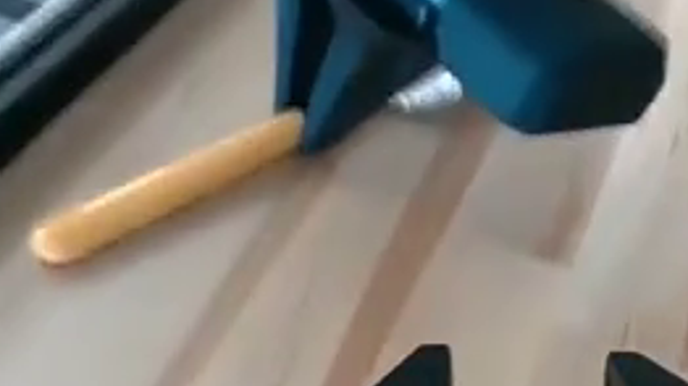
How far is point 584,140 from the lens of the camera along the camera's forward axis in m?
0.318

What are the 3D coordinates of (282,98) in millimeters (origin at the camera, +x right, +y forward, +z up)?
(-20, 304, 32)

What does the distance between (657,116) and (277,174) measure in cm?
15.2

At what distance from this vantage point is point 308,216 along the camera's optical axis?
11.32 inches

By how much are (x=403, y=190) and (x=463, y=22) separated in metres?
0.093

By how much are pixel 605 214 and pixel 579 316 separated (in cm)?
4.7

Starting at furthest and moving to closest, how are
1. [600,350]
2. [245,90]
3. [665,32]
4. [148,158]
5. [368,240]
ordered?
1. [665,32]
2. [245,90]
3. [148,158]
4. [368,240]
5. [600,350]

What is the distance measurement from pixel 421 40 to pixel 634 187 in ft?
0.341

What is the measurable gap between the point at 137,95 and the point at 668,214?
7.75 inches

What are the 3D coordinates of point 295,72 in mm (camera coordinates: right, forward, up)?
(-15, 295, 40)

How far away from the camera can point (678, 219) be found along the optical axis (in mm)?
291

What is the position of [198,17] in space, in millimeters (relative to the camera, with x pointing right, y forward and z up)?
(-57, 359, 70)

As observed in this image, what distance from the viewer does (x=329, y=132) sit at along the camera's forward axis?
0.302 meters

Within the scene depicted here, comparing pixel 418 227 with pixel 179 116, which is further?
pixel 179 116

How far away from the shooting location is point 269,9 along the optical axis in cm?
36.5

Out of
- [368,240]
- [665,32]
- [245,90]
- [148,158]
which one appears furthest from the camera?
[665,32]

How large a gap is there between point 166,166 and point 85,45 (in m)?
0.066

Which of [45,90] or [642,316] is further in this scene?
[45,90]

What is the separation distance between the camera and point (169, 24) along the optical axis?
35.4cm

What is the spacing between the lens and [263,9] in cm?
36.5

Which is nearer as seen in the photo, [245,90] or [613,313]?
[613,313]

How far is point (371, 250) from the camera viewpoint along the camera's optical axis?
0.278m

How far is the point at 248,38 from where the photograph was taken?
0.352 m
